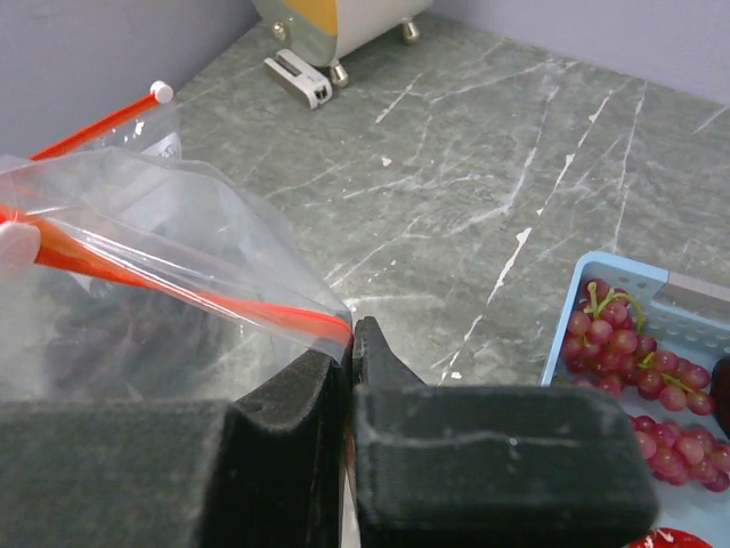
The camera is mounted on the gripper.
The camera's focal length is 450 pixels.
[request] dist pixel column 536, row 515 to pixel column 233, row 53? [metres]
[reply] 0.734 meters
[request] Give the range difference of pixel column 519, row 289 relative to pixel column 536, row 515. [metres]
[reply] 0.403 meters
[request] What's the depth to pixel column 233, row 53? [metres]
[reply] 0.648 meters
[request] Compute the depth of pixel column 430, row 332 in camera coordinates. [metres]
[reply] 0.419 meters
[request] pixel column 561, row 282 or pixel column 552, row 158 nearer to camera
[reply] Pixel column 561, row 282
